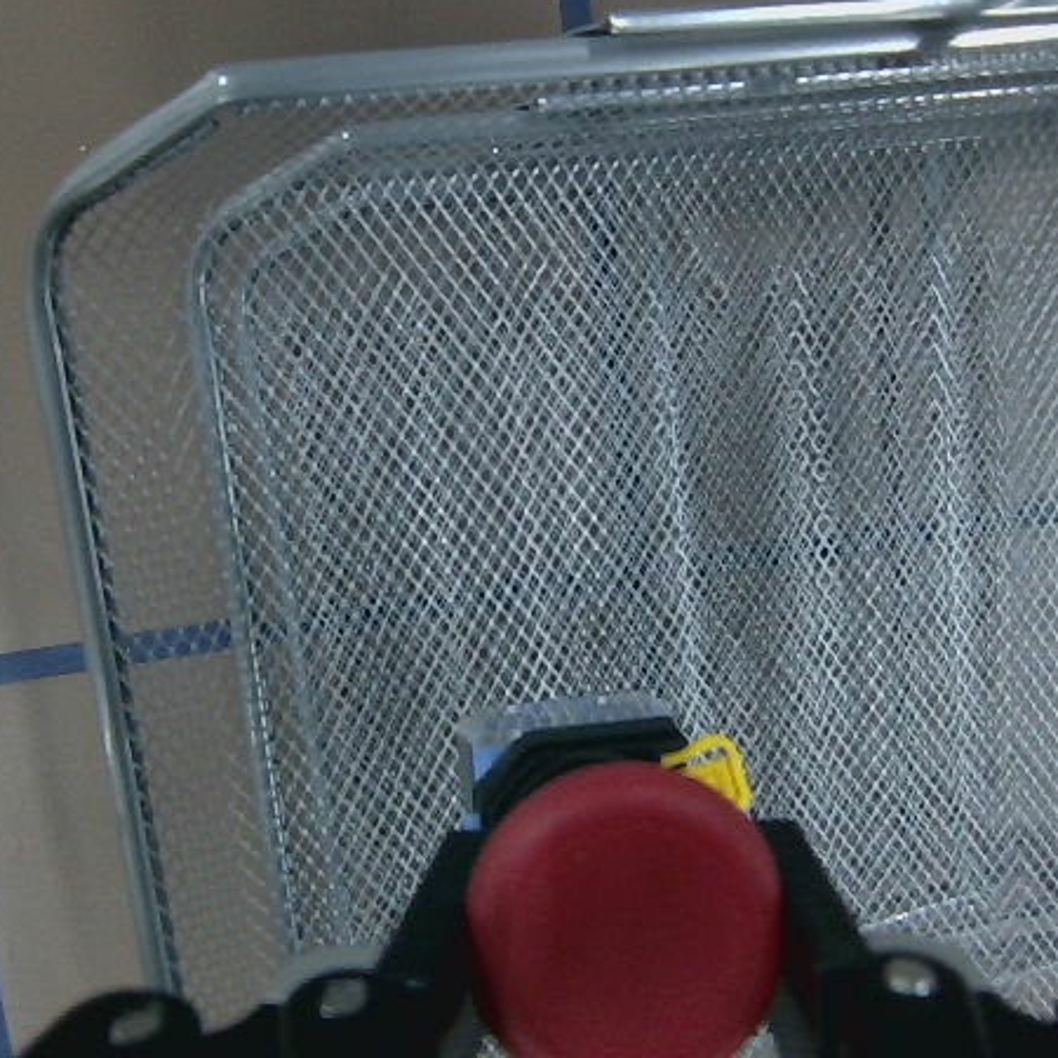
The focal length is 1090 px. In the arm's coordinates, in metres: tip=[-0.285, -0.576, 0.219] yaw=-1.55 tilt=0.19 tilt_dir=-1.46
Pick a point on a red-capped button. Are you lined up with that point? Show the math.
Red-capped button: at (624, 904)
Spot straight below the gripper: (614, 887)
Error right in the picture ≈ -0.006 m
Error up in the picture ≈ 0.009 m
Picture right, in the arm's axes = (cos(yaw), sin(yaw)) = (cos(-1.55), sin(-1.55)) = (0.021, -1.000)
Picture up, in the arm's axes = (-sin(yaw), cos(yaw)) = (1.000, 0.021)
Move = error right * picture right + error up * picture up = -0.006 * (0.021, -1.000) + 0.009 * (1.000, 0.021) = (0.009, 0.006) m
Target = tip + move = (-0.285, -0.576) + (0.009, 0.006) = (-0.276, -0.570) m
Length of the move = sqrt(0.009^2 + 0.006^2) = 0.011 m
Lined up (within 0.02 m)? 0.011 < 0.02, so yes
